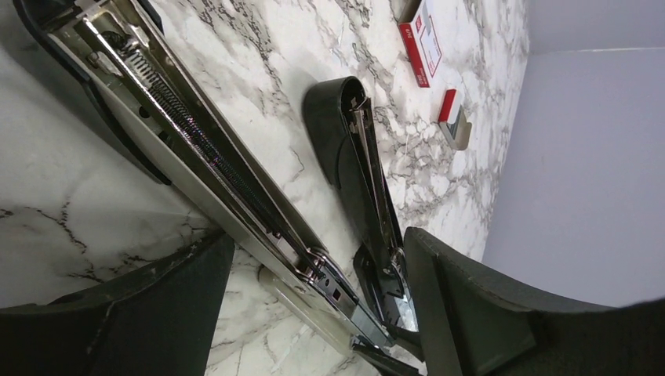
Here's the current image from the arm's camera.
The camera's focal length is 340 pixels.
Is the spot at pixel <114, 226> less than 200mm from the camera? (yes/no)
Yes.
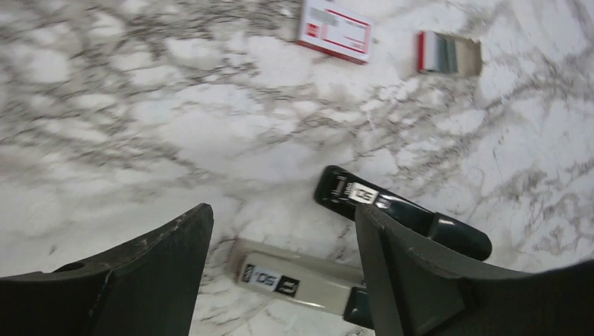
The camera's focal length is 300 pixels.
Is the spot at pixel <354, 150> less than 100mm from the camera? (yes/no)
No.
